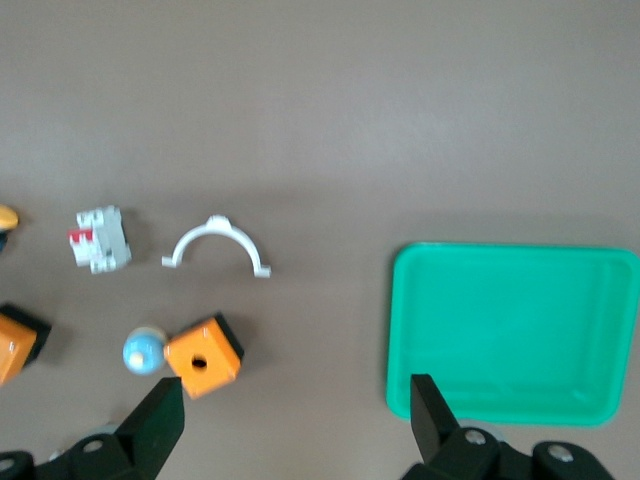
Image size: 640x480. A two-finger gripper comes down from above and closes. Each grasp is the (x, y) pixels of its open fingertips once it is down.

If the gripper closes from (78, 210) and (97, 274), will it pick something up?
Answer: Yes

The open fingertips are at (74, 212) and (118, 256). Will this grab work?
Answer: No

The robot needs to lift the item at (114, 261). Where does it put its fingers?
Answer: [[73, 255], [125, 229]]

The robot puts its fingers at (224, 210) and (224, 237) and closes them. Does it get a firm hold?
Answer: Yes

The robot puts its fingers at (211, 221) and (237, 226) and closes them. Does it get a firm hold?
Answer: No

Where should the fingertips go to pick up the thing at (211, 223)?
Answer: [[197, 221], [209, 239]]

